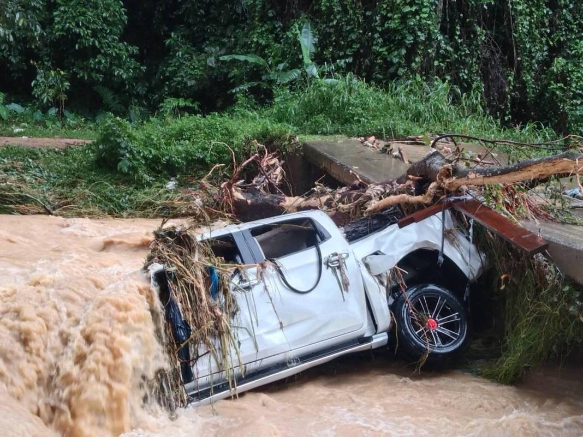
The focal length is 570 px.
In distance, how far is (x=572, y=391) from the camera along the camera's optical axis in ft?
17.6

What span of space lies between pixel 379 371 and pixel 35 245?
5.08 m

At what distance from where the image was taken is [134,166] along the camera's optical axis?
11117 millimetres

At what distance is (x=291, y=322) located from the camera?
17.6 feet

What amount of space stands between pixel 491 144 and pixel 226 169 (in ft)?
16.6

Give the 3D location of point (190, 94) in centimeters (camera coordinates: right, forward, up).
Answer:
(-317, 1795, 391)

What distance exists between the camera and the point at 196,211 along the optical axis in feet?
27.7

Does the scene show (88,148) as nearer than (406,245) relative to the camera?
No

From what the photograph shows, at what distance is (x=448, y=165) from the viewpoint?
6293 millimetres

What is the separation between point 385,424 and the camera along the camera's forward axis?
5027mm

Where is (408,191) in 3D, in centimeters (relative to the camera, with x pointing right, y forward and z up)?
(141, 686, 33)

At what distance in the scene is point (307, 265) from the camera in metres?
5.58

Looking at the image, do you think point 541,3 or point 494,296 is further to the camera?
point 541,3

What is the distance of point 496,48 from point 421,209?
11.8 metres

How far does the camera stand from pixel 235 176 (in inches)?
333

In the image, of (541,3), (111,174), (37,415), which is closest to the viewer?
(37,415)

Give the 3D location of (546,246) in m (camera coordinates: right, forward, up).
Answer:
(2.33, 5.22, -0.26)

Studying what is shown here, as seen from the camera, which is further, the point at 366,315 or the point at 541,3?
the point at 541,3

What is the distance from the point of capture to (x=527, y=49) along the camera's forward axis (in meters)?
16.1

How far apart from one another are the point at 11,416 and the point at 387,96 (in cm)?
1126

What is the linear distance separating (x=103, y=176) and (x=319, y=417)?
25.1 ft

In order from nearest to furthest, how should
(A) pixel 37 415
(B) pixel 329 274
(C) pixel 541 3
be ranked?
1. (A) pixel 37 415
2. (B) pixel 329 274
3. (C) pixel 541 3

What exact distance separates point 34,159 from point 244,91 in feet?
21.8
